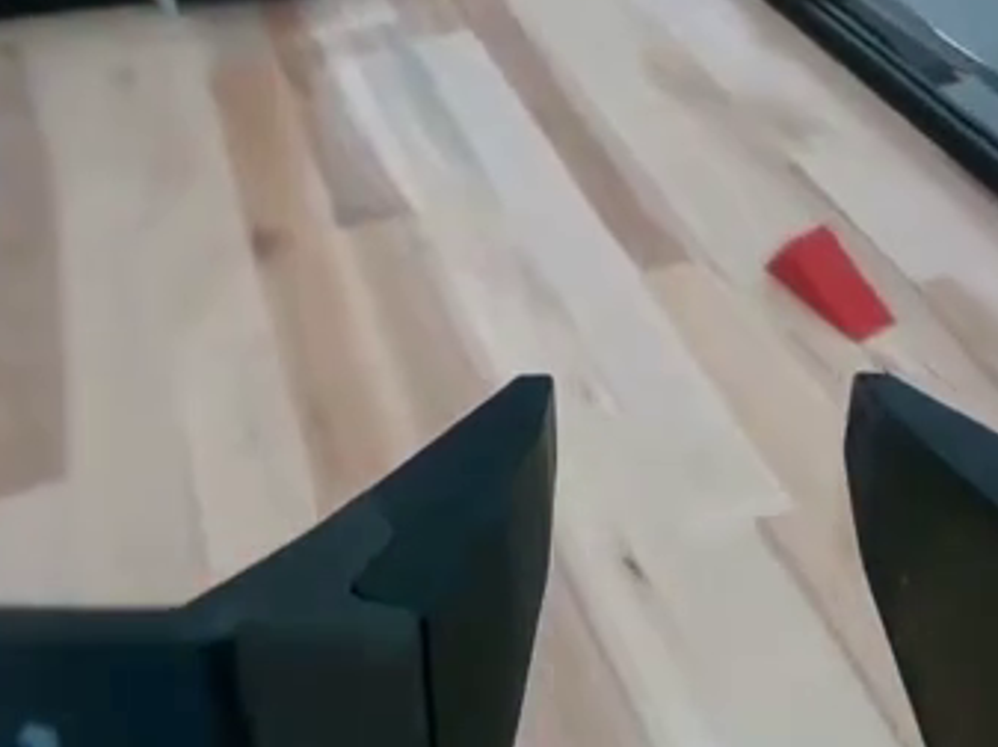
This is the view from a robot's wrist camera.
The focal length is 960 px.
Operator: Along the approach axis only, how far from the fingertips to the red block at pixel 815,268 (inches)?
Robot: 13.7 in
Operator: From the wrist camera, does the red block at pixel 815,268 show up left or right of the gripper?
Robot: right
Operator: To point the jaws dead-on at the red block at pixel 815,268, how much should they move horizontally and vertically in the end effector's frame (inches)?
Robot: right by 3.5 in, then down by 4.6 in
